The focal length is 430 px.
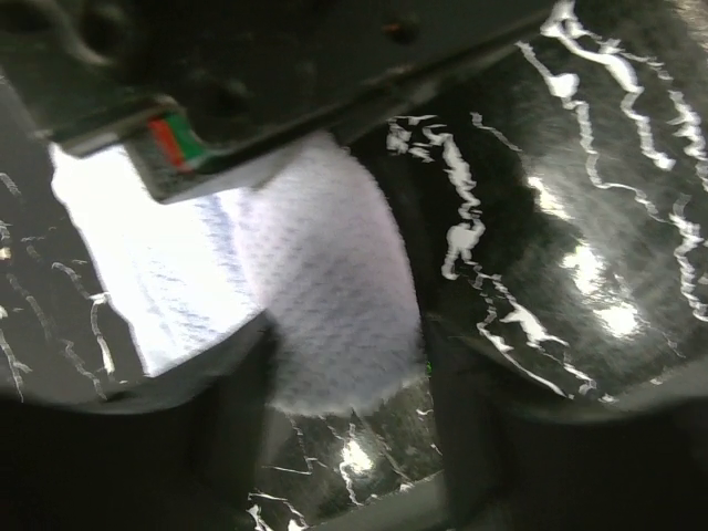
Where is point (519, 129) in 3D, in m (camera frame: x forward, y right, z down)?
(0.139, 0.053, -0.045)

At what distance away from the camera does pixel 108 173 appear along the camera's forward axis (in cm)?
15.7

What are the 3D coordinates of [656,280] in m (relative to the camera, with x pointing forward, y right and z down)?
(0.140, 0.098, 0.004)

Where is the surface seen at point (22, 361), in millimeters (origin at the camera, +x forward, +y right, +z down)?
(228, -178, 49)

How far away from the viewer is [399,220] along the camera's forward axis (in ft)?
0.514

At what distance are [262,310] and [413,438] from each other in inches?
3.70

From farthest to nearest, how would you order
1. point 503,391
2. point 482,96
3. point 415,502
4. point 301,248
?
point 415,502
point 482,96
point 301,248
point 503,391

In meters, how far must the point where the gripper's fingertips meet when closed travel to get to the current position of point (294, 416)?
0.068

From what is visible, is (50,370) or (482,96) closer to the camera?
(482,96)

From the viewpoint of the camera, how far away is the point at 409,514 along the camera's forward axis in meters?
0.190

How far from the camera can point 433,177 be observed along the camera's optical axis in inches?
5.89

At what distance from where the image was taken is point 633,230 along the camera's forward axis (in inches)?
5.42

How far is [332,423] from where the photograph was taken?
0.612 ft

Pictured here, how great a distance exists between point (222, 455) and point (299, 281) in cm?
4.7

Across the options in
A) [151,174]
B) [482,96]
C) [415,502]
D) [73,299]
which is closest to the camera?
[151,174]

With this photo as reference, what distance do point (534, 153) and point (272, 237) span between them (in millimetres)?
89

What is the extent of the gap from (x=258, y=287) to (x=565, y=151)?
4.14 inches

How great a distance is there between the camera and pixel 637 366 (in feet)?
0.486

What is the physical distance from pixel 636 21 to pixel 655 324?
94mm

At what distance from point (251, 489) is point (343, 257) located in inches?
2.72

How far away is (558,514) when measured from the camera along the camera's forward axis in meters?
0.058

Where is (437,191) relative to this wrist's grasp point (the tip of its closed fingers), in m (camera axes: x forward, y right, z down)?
(0.001, 0.030, -0.046)

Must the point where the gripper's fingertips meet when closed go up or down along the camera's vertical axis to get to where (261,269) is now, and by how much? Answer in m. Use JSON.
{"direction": "up", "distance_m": 0.019}

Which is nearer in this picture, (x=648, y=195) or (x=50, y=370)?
(x=648, y=195)

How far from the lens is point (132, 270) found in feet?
0.531

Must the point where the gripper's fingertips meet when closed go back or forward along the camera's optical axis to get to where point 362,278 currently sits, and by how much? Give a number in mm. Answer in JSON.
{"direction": "back", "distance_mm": 31}
